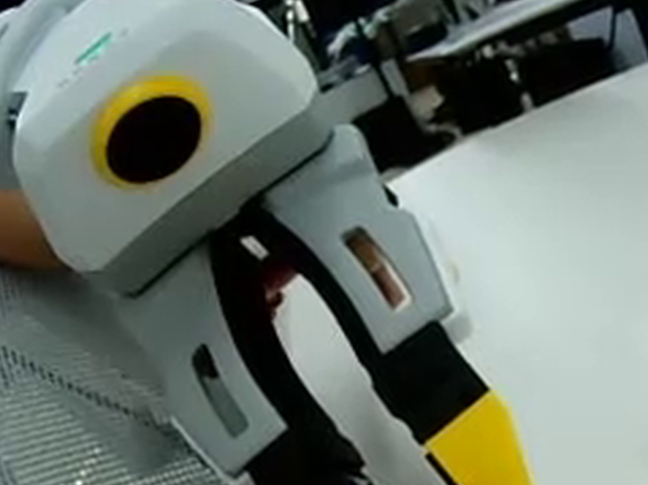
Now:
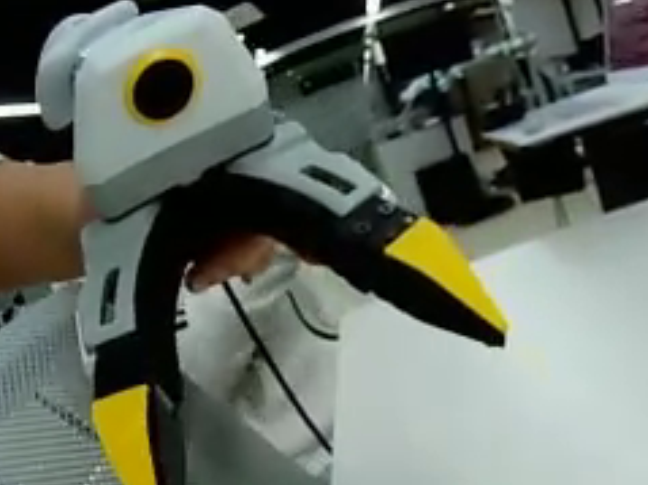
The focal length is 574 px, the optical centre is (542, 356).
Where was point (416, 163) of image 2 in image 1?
[352, 112]
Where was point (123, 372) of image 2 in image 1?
moved
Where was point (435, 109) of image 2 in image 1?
[364, 57]
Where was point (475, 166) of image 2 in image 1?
[412, 107]
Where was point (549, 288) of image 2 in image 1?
[485, 183]
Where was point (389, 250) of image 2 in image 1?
moved
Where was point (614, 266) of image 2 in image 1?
[549, 150]
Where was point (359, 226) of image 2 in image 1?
moved
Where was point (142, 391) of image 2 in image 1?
moved
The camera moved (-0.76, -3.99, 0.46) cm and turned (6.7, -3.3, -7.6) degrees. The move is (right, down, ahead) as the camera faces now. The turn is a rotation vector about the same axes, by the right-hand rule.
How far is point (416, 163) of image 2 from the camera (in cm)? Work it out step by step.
In image 1: (352, 112)
Lens distortion: too large to triangulate
Estimated depth ≈ 316.1 cm
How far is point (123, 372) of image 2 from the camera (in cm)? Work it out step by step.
In image 1: it moved, so can't triangulate
Estimated depth ≈ 13.4 cm
